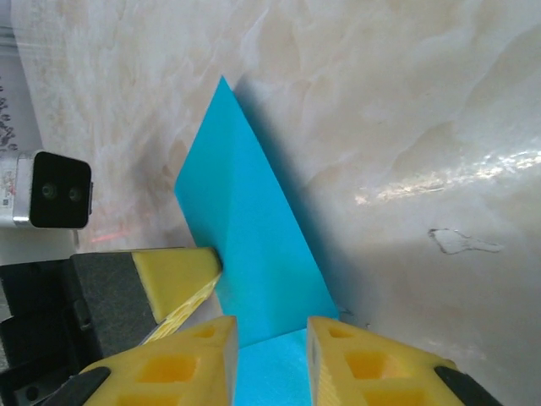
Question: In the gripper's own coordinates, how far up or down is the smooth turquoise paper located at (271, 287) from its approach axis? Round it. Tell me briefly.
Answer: It's 2 centimeters down.

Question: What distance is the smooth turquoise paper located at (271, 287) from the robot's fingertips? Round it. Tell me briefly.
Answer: It measures 5 centimeters.

